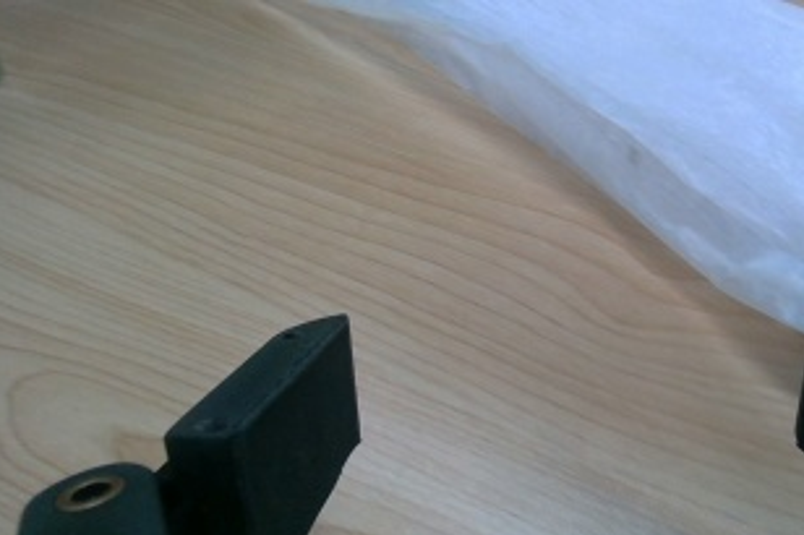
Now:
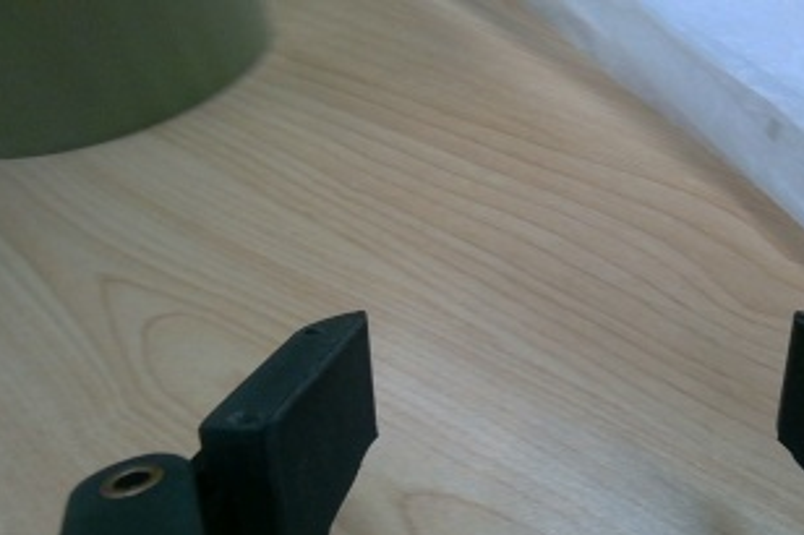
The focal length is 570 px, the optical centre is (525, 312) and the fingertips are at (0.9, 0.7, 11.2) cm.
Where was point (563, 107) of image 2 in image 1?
[448, 145]
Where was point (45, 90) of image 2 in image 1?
out of view
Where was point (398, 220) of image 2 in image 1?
[285, 262]
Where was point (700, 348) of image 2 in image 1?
[575, 363]
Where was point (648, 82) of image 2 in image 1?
[528, 118]
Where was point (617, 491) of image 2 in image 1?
[496, 506]
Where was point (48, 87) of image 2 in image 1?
out of view
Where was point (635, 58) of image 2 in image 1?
[514, 96]
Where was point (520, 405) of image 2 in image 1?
[403, 432]
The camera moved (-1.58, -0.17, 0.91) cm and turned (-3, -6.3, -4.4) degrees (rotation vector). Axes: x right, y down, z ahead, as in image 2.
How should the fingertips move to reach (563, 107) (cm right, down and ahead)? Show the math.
Same point in image 1: (448, 145)
Lens distortion: small
With the camera's turn undone = (448, 145) rotated by (3, 6.3, 4.4) degrees = (525, 110)
Shift in x = 525 - 563 = -38 px
Pixels from centre = 525 - 525 = 0 px
Depth = (focal length · move right - pixels from centre · move ahead) / shift = (570 · (-1.58) - 0 · 0.91) / (-38) = (-900.6 - 0) / (-38) = -900.6 / (-38) = 23.7 cm
Right of the camera = (x - centre x) · depth / focal length = (563 - 525) · 23.7 / 570 = 1.6 cm
Down from the camera = (y - centre y) · depth / focal length = (107 - 312) · 23.7 / 570 = -8.5 cm
From the fingertips = (right, down, depth) - fingertips = (1.6, -8.5, 23.7) - (0.9, 0.7, 11.2) = (0.7, -9.2, 12.5) cm
Between the fingers? no
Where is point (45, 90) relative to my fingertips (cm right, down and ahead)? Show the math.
Same point in image 1: out of view, so can't triangulate
Depth ≈ 21.0 cm
Right of the camera ≈ -17.9 cm
Down from the camera ≈ -8.3 cm
From the fingertips = (right, down, depth) - fingertips = (-17.9, -8.3, 21.0) - (0.9, 0.7, 11.2) = (-18.8, -9.0, 9.8) cm
Between the fingers? no
